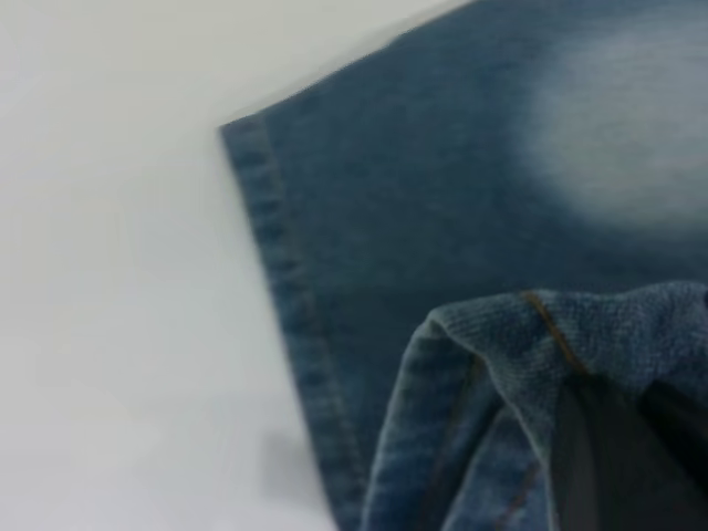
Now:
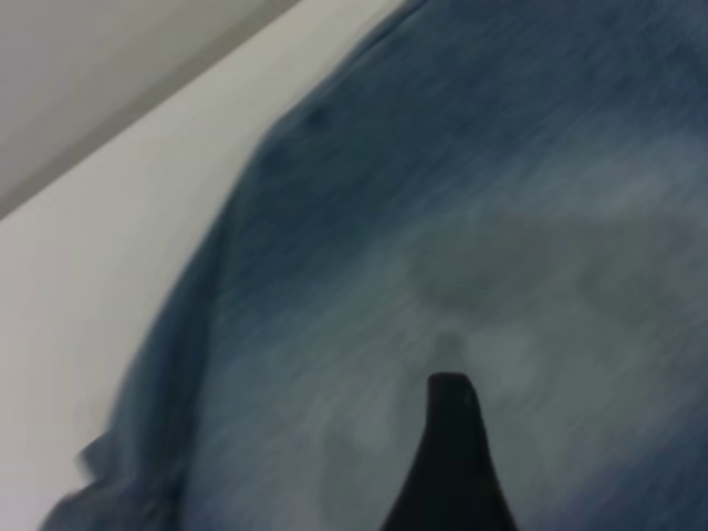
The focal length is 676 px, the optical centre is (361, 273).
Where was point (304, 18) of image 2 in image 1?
out of view
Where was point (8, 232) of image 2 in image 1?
out of view
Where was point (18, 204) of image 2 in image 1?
out of view
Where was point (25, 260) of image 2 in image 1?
out of view
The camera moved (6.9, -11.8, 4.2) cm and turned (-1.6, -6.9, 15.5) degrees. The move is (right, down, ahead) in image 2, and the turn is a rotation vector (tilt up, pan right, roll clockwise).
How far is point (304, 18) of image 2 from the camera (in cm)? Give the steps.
In image 1: out of view, so can't triangulate
Depth by eye ≈ 26.0 cm
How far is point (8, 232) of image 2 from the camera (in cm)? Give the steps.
In image 1: out of view, so can't triangulate
Depth by eye ≈ 27.9 cm
